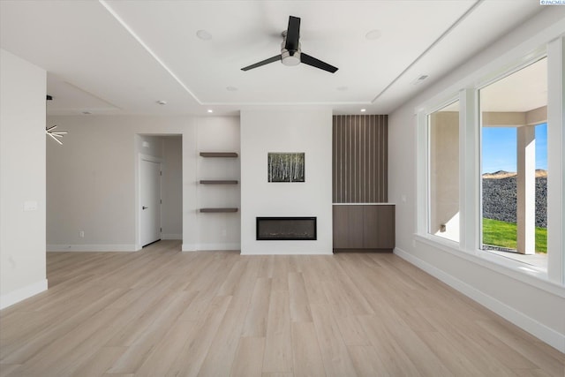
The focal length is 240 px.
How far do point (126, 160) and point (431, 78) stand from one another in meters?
5.95

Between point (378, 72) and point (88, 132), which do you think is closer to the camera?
point (378, 72)

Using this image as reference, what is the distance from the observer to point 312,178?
5.03m

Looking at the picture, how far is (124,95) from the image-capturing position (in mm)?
4199

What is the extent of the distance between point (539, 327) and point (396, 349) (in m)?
1.32

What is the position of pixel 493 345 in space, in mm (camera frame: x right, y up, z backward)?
(1743, -1296, -2006)

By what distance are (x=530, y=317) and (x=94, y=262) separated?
6112 mm

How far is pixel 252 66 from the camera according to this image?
2670mm

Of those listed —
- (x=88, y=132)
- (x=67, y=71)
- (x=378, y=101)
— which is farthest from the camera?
(x=88, y=132)

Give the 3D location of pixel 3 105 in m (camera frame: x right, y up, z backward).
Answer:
(-3.17, 0.94, -2.77)

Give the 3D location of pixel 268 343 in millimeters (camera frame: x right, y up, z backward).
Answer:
(-115, -1301, -2037)

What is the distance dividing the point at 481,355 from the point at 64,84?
19.8 feet

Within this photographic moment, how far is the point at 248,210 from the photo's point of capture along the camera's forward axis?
16.4ft

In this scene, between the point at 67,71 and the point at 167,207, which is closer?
the point at 67,71

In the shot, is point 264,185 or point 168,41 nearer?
point 168,41

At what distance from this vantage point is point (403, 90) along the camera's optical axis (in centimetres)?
399

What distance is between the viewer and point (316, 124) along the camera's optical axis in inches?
198

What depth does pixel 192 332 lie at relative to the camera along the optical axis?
2.21 m

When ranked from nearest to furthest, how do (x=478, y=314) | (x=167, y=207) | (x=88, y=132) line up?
(x=478, y=314), (x=88, y=132), (x=167, y=207)

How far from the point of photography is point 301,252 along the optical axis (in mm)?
4984

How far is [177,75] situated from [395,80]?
10.5 feet

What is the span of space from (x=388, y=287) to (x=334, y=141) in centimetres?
326

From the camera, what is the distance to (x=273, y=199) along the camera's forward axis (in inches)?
197
